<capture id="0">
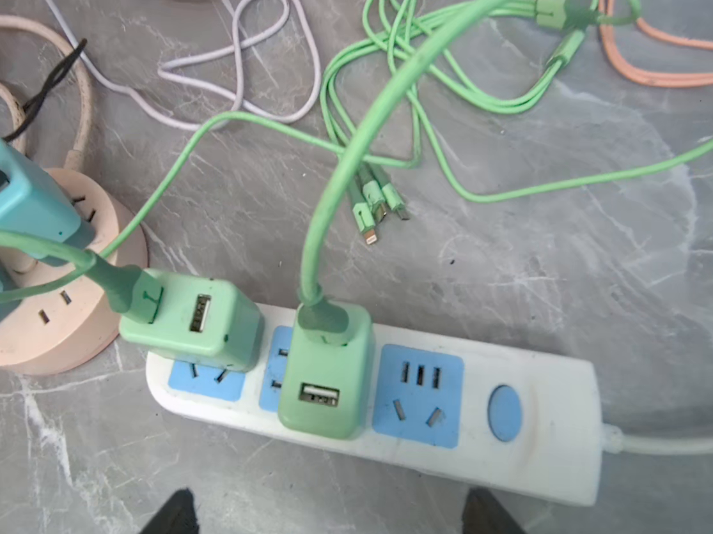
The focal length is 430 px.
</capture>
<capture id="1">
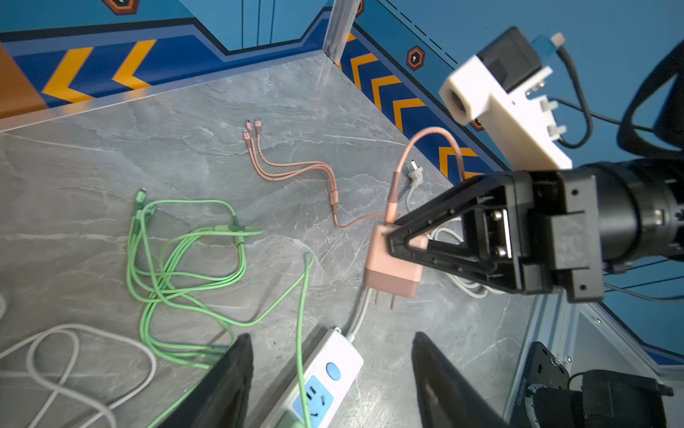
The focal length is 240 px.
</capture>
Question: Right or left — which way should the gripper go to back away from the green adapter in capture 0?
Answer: right

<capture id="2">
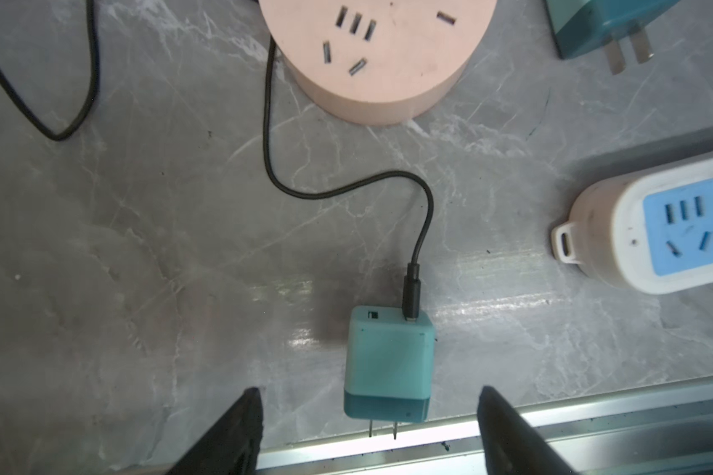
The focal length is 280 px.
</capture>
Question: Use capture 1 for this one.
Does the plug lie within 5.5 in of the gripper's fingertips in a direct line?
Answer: yes

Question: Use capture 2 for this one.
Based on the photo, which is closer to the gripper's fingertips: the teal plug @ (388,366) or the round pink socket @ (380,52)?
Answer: the teal plug

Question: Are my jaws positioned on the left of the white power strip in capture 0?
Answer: yes

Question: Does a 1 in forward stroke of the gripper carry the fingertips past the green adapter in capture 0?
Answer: no

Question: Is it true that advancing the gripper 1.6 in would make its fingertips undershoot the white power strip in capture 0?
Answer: yes

